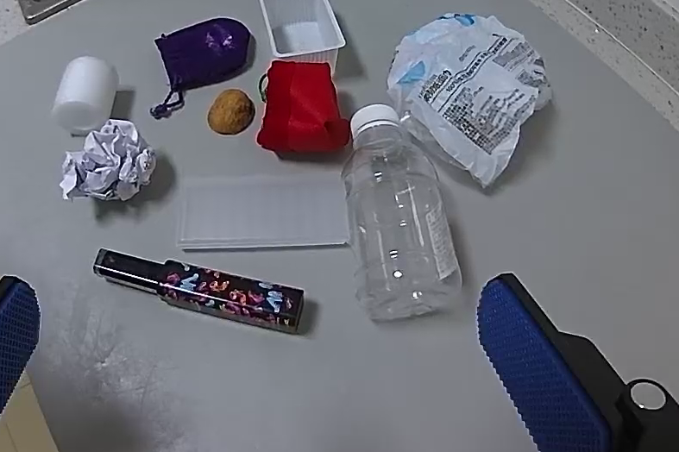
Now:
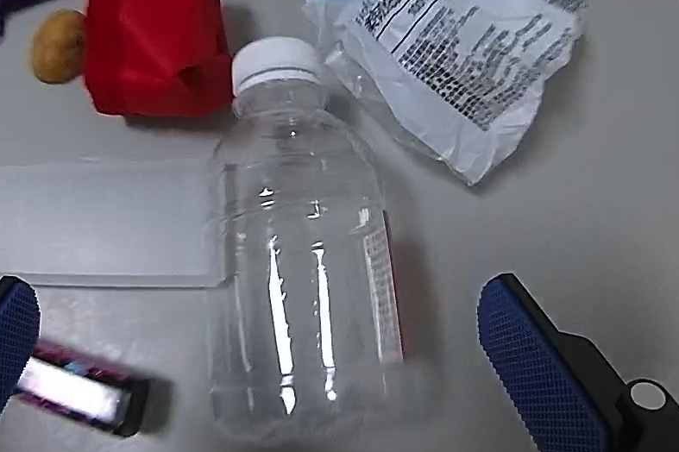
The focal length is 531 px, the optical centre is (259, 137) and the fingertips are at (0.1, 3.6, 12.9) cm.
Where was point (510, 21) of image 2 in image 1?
[500, 94]
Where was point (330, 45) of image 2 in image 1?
[403, 112]
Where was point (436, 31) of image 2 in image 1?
[461, 100]
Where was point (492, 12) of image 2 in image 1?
[490, 89]
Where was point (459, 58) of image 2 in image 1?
[473, 113]
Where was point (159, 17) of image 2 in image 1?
[312, 91]
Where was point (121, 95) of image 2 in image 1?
[286, 136]
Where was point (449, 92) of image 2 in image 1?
[469, 132]
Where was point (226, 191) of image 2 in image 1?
[347, 193]
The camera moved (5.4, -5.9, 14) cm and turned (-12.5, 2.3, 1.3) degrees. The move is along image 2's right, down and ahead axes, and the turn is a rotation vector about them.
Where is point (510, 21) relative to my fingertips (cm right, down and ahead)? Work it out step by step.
Match in image 1: (500, 94)
Lens distortion: large, but it mostly cancels out here
With the camera's turn undone = (500, 94) rotated by (12.5, -2.3, -1.3) degrees = (482, -30)
Shift in y = -30 − 21 = -51 px
Pixels from centre = -30 − 137 = -167 px
Depth = (focal length × move down − pixels from centre × move ahead) ÷ shift = (531 × (-5.9) − (-167) × 14) ÷ (-51) = (-3132.9 − (-2338)) ÷ (-51) = -794.9 ÷ (-51) = 15.6 cm
Right of the camera ≈ 8.2 cm
Down from the camera ≈ -3.7 cm
From the fingertips = (right, down, depth) − fingertips = (8.2, -3.7, 15.6) − (0.1, 3.6, 12.9) = (8.1, -7.3, 2.7) cm
Between the fingers? no
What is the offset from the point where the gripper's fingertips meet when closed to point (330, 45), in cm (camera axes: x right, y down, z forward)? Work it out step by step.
Match in image 1: (403, 112)
Lens distortion: small
With the camera's turn undone = (403, 112) rotated by (12.5, -2.3, -1.3) degrees = (383, -10)
Shift in y = -10 − 45 = -55 px
Pixels from centre = -10 − 137 = -147 px
Depth = (focal length × move down − pixels from centre × move ahead) ÷ shift = (531 × (-5.9) − (-147) × 14) ÷ (-55) = (-3132.9 − (-2058)) ÷ (-55) = -1074.9 ÷ (-55) = 19.5 cm
Right of the camera = (x − centre x) × depth ÷ focal length = (330 − 259) × 19.5 ÷ 531 = 2.6 cm
Down from the camera = (y − centre y) × depth ÷ focal length = (45 − 137) × 19.5 ÷ 531 = -3.4 cm
From the fingertips = (right, down, depth) − fingertips = (2.6, -3.4, 19.5) − (0.1, 3.6, 12.9) = (2.5, -7.0, 6.6) cm
Between the fingers? no
